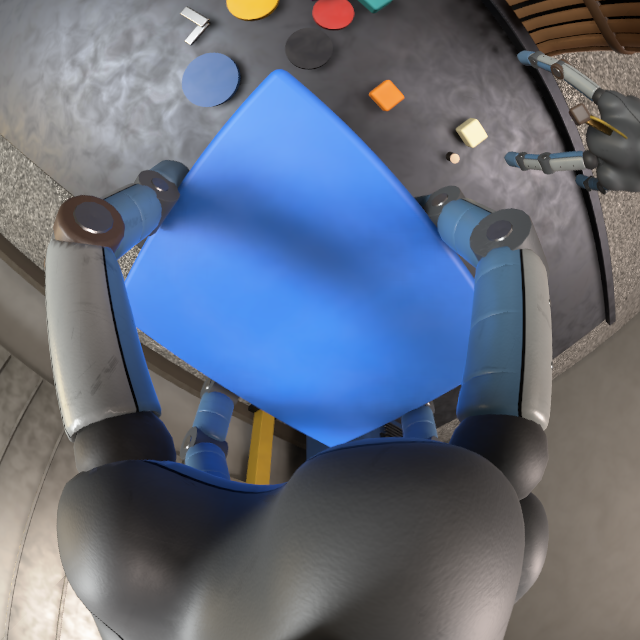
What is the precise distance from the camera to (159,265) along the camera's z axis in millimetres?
127

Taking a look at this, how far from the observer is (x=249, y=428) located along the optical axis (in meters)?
2.542

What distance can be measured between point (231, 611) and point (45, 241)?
241.7 centimetres

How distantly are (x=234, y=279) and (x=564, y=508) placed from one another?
3.180 meters

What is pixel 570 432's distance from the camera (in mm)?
2074

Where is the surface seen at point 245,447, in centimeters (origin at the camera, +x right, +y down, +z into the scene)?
(-63.0, 107.8, 238.2)

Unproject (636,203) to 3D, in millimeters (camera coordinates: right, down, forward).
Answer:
(2374, -874, 1279)

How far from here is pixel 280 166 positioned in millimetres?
100

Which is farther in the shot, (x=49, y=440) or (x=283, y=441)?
(x=283, y=441)

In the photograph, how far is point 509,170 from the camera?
561 mm

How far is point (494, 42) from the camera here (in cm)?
37.2

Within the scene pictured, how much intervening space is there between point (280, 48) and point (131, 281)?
56.9 cm

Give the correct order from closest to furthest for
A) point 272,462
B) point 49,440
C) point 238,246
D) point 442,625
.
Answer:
point 442,625 < point 238,246 < point 49,440 < point 272,462

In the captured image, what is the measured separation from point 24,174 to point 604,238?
286.4 cm

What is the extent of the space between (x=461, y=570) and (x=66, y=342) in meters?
0.075

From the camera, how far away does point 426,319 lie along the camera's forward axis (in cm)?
13.8

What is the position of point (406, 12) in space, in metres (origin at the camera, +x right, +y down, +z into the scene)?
(0.166, -0.590, 0.356)

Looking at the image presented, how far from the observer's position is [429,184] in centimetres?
59.8

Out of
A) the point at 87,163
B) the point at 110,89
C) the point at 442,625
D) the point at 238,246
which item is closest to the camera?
the point at 442,625

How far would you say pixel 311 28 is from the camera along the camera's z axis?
378 mm

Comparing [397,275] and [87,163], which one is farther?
[87,163]

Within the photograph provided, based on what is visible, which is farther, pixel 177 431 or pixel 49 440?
pixel 177 431
